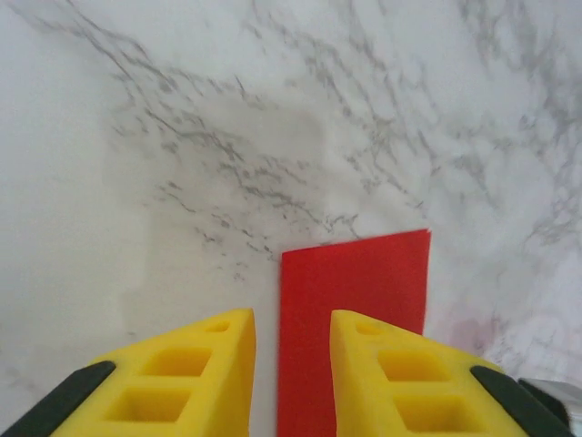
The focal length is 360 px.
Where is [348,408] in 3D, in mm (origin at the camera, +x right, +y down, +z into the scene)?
(12, 39, 73)

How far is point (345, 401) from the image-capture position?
0.08 metres

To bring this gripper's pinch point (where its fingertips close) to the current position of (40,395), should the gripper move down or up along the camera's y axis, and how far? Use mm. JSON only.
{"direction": "down", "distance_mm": 18}

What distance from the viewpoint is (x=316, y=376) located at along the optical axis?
0.504ft

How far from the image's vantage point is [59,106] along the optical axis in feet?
0.29

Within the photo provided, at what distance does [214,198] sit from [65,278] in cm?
4.7

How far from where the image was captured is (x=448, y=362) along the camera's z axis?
65 mm

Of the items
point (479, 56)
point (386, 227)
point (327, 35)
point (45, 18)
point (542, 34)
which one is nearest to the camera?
point (45, 18)

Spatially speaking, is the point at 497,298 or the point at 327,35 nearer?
the point at 327,35

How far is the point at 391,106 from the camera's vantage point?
0.16 m

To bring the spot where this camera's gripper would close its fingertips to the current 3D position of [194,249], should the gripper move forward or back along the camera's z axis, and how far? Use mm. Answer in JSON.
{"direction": "forward", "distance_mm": 19}

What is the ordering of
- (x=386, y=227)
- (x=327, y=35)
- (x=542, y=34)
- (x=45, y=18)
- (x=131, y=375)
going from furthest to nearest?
1. (x=542, y=34)
2. (x=386, y=227)
3. (x=327, y=35)
4. (x=45, y=18)
5. (x=131, y=375)

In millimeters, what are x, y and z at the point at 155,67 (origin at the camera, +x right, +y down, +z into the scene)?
(-38, -42, 100)

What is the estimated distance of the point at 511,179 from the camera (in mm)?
242

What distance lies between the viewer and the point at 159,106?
102mm

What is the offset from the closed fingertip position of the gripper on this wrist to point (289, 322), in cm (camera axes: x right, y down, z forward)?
(-0.1, 1.2, 4.6)

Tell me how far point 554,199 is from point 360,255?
233mm

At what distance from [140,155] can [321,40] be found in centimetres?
7.9

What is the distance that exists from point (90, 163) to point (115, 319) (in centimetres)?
4.5

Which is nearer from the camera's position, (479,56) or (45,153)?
(45,153)

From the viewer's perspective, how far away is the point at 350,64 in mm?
142

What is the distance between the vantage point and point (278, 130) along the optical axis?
0.13 meters

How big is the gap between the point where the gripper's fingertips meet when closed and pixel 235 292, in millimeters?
36

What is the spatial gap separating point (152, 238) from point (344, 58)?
0.325 ft

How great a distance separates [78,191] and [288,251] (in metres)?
0.07

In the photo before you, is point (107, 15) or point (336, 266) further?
point (336, 266)

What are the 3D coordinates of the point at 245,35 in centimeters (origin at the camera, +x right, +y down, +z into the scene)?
(-1.4, -5.9, 11.4)
